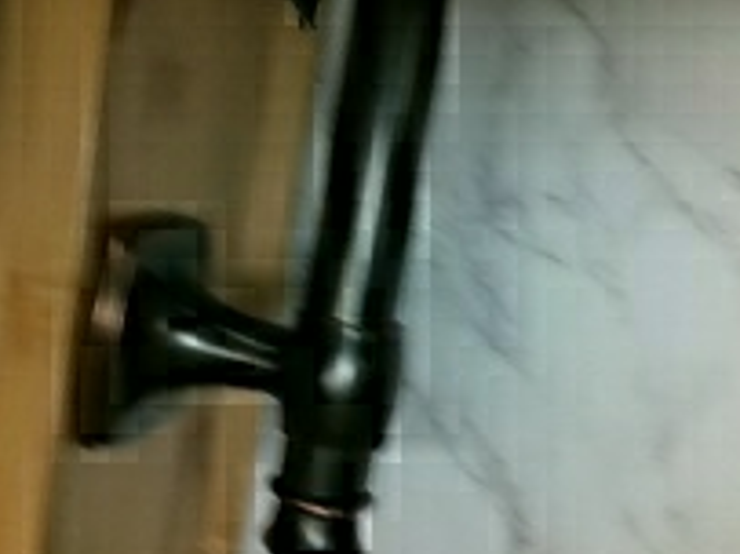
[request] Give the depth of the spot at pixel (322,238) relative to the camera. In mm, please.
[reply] Approximately 242 millimeters.
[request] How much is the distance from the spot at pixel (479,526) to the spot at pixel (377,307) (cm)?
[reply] Approximately 11.6 centimeters.
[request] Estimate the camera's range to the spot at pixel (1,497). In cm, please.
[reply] Approximately 21.8 centimeters.
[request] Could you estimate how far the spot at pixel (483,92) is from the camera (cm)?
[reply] Approximately 31.9 centimeters.
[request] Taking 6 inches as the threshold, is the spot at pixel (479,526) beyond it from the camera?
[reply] Yes.
